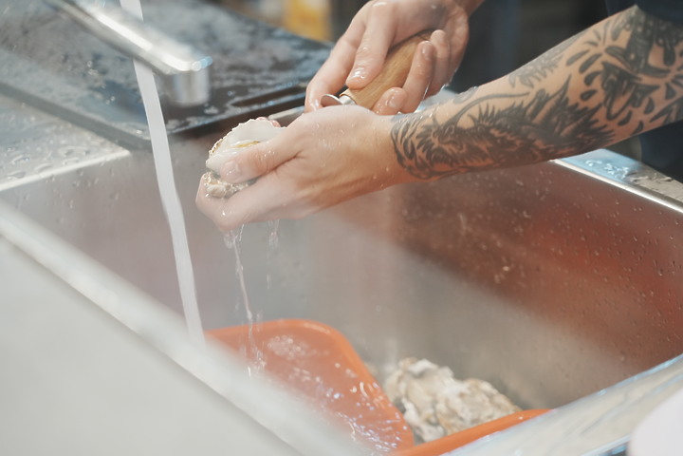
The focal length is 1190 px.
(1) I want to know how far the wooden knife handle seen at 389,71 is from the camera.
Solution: 93.0 cm
